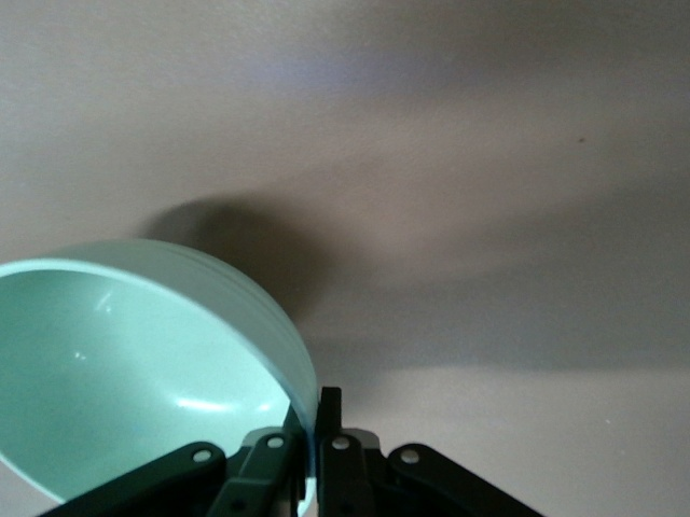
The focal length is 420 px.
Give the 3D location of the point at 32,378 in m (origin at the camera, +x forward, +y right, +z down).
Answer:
(0.151, -0.115, 0.043)

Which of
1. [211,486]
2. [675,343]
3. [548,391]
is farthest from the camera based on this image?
[548,391]

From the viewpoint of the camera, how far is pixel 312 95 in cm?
13.0

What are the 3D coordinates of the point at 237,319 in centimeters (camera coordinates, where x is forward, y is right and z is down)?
(11.5, -3.0, 1.6)

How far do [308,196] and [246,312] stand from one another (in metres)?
0.051

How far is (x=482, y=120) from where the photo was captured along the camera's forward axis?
4.85 inches

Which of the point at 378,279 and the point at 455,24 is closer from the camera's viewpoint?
the point at 455,24

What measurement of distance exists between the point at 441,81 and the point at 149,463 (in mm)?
130

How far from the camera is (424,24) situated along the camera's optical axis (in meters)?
0.113

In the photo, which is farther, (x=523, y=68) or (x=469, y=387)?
(x=469, y=387)

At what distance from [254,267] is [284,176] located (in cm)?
4.5

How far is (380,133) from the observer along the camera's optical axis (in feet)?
0.434

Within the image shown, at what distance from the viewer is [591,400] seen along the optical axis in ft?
0.571

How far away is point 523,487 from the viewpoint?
8.54 inches

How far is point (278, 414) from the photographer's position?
0.595 ft

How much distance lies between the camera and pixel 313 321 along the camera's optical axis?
0.601 ft

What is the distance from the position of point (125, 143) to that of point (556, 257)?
0.161 m

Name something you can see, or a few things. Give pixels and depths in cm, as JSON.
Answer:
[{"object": "bowl", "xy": [141, 366], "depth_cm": 17.4}]
